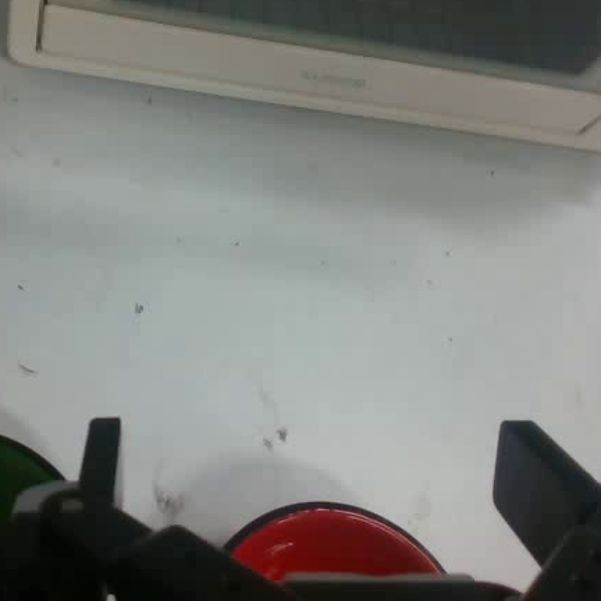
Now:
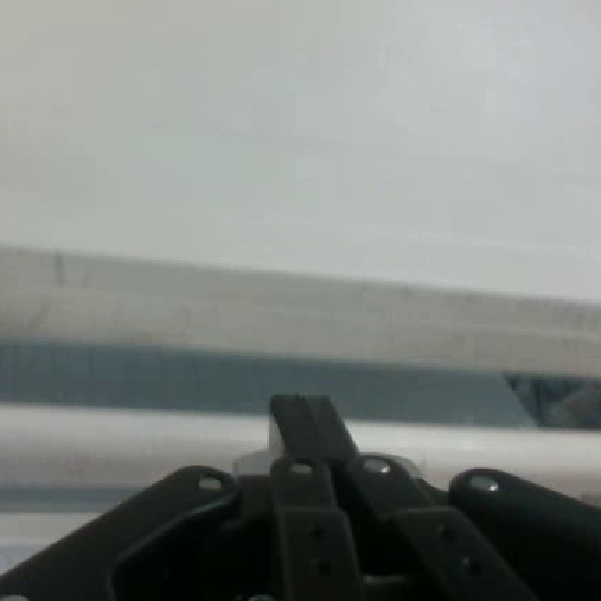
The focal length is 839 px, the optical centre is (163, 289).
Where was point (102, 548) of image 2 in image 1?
on the gripper
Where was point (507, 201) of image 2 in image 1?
out of view
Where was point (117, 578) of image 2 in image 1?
on the gripper
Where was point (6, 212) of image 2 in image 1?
out of view
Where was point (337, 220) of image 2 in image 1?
out of view
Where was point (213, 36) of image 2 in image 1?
out of view
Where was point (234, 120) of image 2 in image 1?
out of view
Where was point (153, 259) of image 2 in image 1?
out of view
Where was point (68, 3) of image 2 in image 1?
out of view
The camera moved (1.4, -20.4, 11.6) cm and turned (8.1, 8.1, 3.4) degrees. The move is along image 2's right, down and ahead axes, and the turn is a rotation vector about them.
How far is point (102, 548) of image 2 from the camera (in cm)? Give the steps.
Match in image 1: it moves with the camera, so can't triangulate
Depth: about 11.4 cm
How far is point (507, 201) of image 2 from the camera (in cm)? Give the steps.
Match in image 1: out of view, so can't triangulate
Depth: about 30.7 cm
